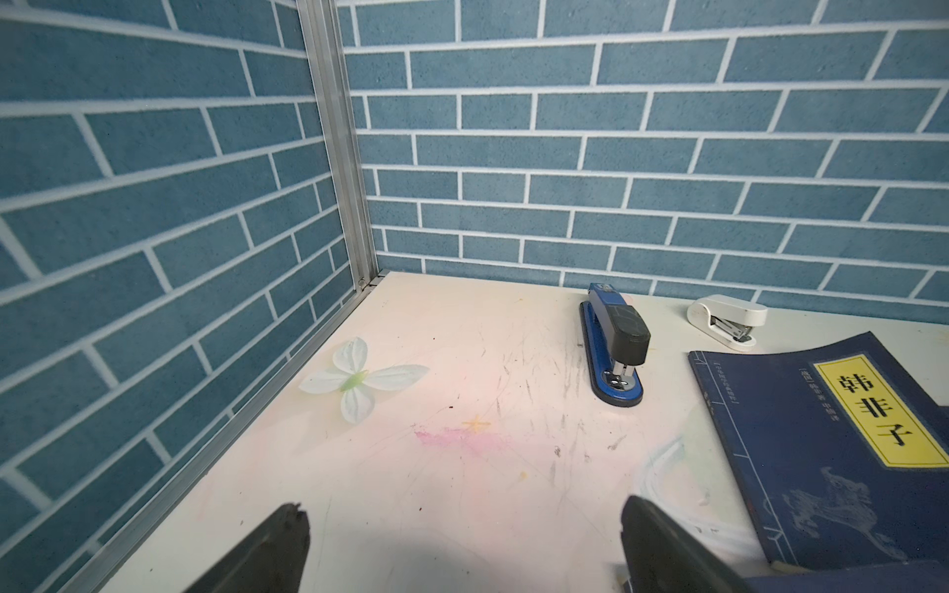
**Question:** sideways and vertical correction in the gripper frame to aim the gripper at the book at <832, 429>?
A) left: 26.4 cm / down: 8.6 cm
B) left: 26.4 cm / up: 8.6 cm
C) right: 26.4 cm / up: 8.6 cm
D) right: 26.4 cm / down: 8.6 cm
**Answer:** D) right: 26.4 cm / down: 8.6 cm

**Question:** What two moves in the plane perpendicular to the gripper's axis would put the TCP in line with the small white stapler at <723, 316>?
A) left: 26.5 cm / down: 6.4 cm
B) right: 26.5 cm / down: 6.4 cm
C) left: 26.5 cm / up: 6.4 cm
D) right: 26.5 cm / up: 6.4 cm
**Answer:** B) right: 26.5 cm / down: 6.4 cm

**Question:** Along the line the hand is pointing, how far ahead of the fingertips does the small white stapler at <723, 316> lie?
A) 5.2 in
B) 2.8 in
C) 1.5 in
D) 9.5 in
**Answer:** D) 9.5 in

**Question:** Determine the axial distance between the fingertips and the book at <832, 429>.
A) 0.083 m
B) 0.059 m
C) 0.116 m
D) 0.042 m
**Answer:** C) 0.116 m

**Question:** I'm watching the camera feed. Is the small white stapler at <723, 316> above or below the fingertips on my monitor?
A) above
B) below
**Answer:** A) above

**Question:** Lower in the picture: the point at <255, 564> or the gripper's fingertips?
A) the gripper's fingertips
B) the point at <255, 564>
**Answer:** B) the point at <255, 564>

